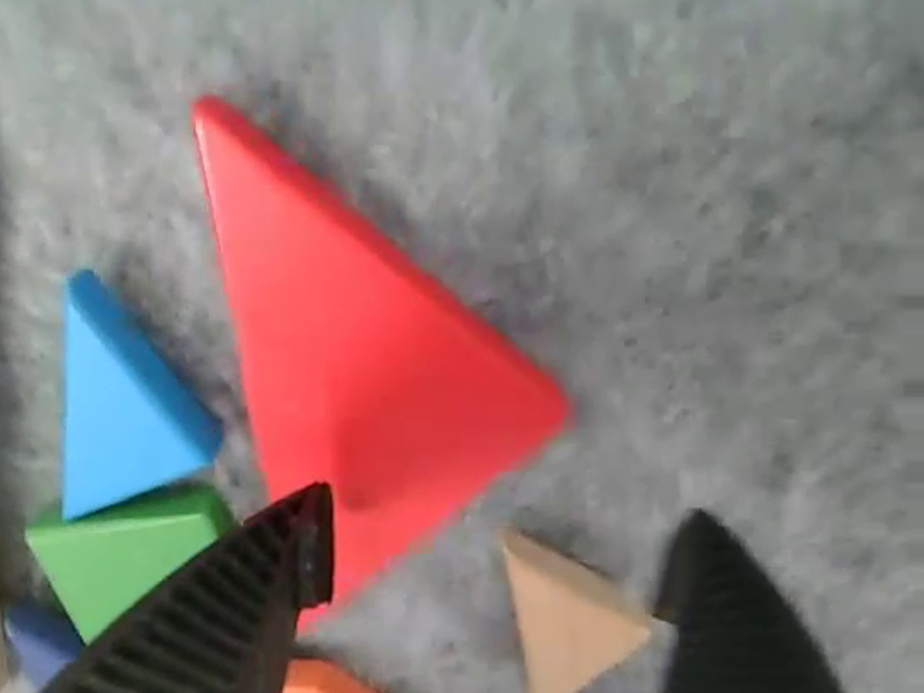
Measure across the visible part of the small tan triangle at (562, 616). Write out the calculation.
Actual span ≈ 2.3 cm
Endpoints: (517, 625), (639, 603)
Apparent span = sqrt((639 - 517)^2 + (625 - 603)^2) = 124 px
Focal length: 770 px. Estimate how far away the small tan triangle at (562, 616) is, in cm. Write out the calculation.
Distance = focal length * actual span / apparent span = 770 * 2.3 / 124 = 14.3 cm
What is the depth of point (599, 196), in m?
0.106
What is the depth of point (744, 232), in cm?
10.7
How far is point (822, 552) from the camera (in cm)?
13.6
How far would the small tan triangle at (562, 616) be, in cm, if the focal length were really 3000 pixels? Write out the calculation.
Distance = focal length * actual span / apparent span = 3000 * 2.3 / 124 = 55.6 cm
